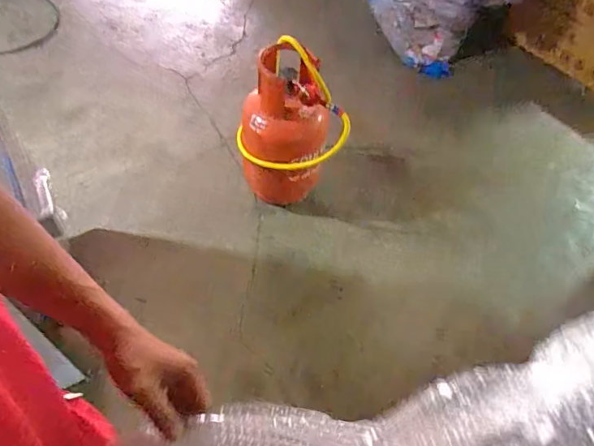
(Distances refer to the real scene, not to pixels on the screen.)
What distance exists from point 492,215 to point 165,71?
4.872ft

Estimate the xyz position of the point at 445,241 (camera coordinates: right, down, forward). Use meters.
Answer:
(0.519, 0.065, 1.660)

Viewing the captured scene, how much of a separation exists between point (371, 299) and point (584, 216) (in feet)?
2.91

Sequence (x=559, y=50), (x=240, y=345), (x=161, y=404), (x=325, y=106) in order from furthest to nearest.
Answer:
(x=559, y=50) > (x=240, y=345) > (x=325, y=106) > (x=161, y=404)

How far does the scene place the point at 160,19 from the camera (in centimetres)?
228.1

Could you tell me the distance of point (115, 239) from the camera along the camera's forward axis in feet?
5.42

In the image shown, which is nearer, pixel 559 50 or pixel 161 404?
pixel 161 404

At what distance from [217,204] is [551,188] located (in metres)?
1.35

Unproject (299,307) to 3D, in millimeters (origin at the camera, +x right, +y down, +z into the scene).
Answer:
(7, 289, 1609)

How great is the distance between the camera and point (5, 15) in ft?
7.29

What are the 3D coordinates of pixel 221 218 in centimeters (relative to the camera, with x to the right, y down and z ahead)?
(-28.3, -1.6, 177.1)

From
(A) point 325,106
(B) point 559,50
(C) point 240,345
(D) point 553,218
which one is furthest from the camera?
(B) point 559,50

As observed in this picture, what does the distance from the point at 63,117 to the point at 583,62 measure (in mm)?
2345

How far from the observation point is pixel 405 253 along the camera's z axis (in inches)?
66.19

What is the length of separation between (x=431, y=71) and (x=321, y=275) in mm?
1306

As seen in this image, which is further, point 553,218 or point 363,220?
point 553,218

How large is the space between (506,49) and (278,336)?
172.4 cm

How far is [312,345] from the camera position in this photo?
1614 millimetres

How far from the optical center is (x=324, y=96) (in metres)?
1.48

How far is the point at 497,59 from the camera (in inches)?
88.42

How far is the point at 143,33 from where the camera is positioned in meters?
2.24

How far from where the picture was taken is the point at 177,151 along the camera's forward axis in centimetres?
189.6

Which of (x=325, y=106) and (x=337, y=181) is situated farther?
(x=337, y=181)
